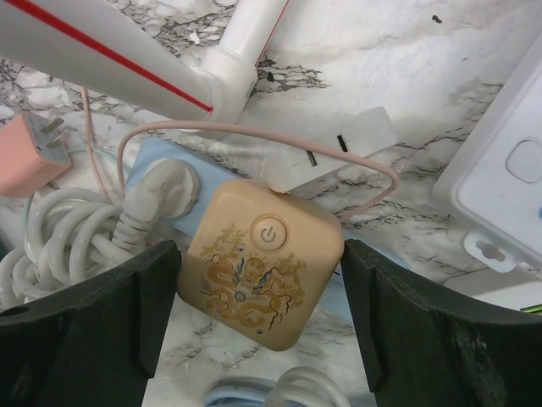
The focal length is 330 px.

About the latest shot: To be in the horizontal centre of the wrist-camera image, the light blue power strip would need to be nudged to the right.
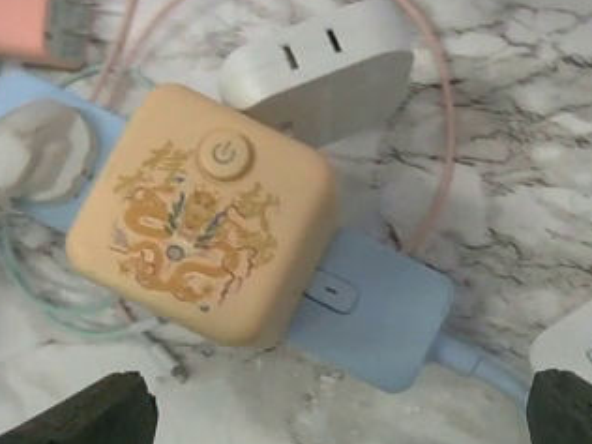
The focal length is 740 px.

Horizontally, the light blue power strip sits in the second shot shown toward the left.
